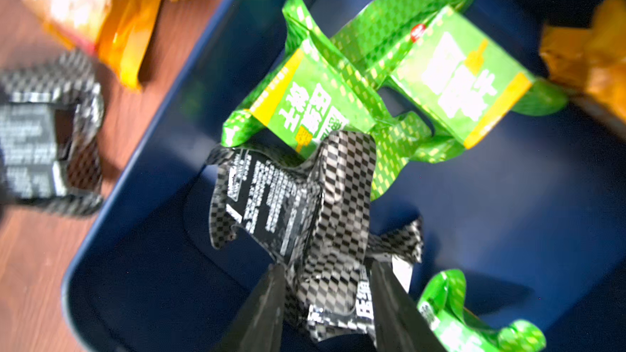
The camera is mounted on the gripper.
Please indicate whether the gripper jaws are to the right or left of the green packet at (468, 338) in the image.
=> left
Moving left or right — which one takes the gripper toward the black cookie packet at (302, 207)?
=> left
If the green packet at (468, 338) were slid to the black cookie packet at (302, 207), which way would it move in the image, down or up?
=> up
